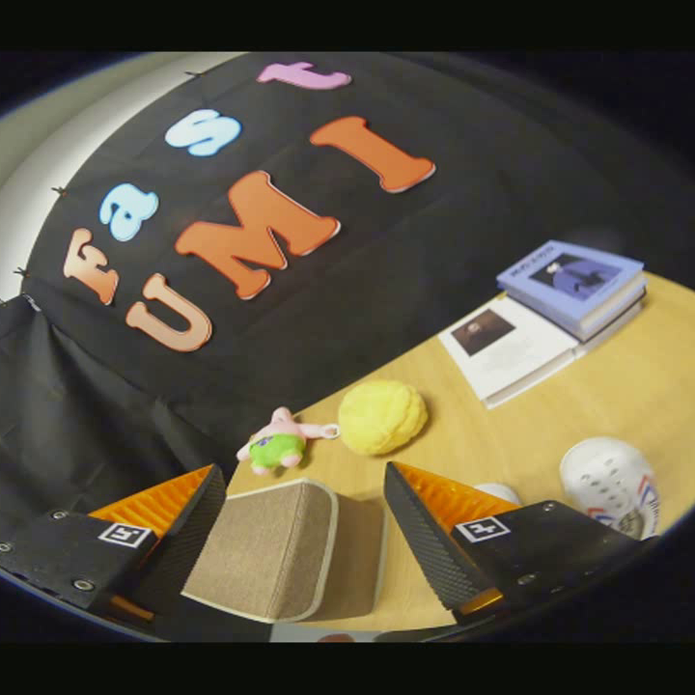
the yellow fluffy ball est. width: 137 millimeters
distance from camera to the yellow fluffy ball: 445 millimeters
